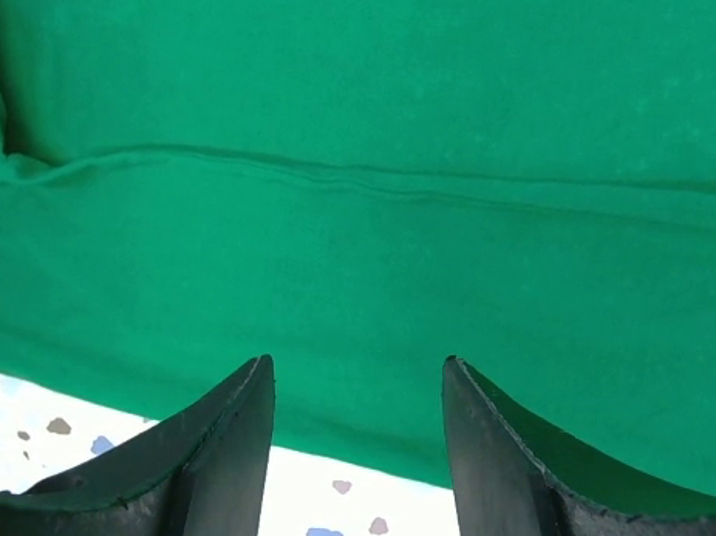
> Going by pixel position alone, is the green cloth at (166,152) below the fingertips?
No
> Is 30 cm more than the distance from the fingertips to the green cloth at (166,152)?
Yes
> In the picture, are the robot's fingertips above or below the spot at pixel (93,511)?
Above
